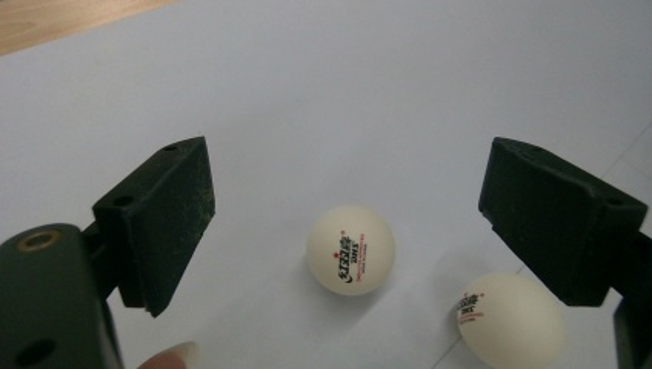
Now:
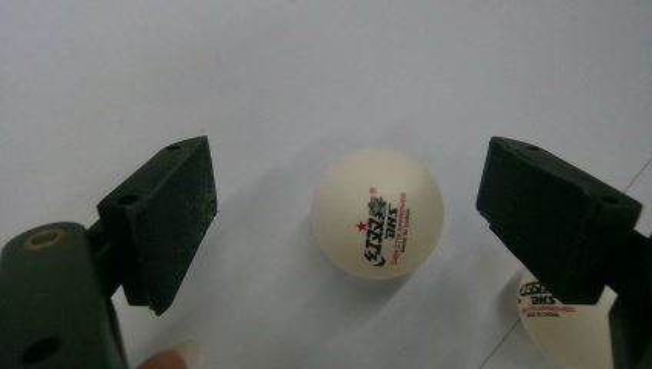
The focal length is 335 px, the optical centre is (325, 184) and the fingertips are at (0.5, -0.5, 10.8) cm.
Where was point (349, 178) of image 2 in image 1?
[330, 223]
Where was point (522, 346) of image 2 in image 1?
[465, 354]
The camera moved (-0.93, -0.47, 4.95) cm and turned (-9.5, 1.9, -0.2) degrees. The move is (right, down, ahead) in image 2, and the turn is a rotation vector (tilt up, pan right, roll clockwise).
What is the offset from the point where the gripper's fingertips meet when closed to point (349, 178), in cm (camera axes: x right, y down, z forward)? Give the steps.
Match in image 1: (330, 223)
Lens distortion: small
Without the rotation = (330, 223) rotated by (9.5, -1.9, 0.2) degrees = (319, 167)
Disparity in x = 319 - 349 = -30 px
Pixels from centre = 319 - 325 = -6 px
Depth = (focal length * move right - pixels from centre * move ahead) / disparity = (335 * (-0.93) - (-6) * 4.95) / (-30) = (-311.55 - (-29.7)) / (-30) = -281.85 / (-30) = 9.4 cm
Right of the camera = (x - centre x) * depth / focal length = (349 - 325) * 9.4 / 335 = 0.7 cm
Down from the camera = (y - centre y) * depth / focal length = (178 - 184) * 9.4 / 335 = -0.2 cm
From the fingertips = (right, down, depth) - fingertips = (0.7, -0.2, 9.4) - (0.5, -0.5, 10.8) = (0.2, 0.3, -1.4) cm
Between the fingers? yes
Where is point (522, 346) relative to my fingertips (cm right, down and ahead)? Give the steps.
Match in image 1: (465, 354)
Lens distortion: small
Without the rotation = (465, 354) rotated by (9.5, -1.9, 0.2) degrees = (443, 288)
Disparity in x = 443 - 522 = -79 px
Pixels from centre = 443 - 325 = 118 px
Depth = (focal length * move right - pixels from centre * move ahead) / disparity = (335 * (-0.93) - 118 * 4.95) / (-79) = (-311.55 - 584.1) / (-79) = -895.65 / (-79) = 11.3 cm
Right of the camera = (x - centre x) * depth / focal length = (522 - 325) * 11.3 / 335 = 6.6 cm
Down from the camera = (y - centre y) * depth / focal length = (346 - 184) * 11.3 / 335 = 5.5 cm
From the fingertips = (right, down, depth) - fingertips = (6.6, 5.5, 11.3) - (0.5, -0.5, 10.8) = (6.1, 6.0, 0.5) cm
Between the fingers? no
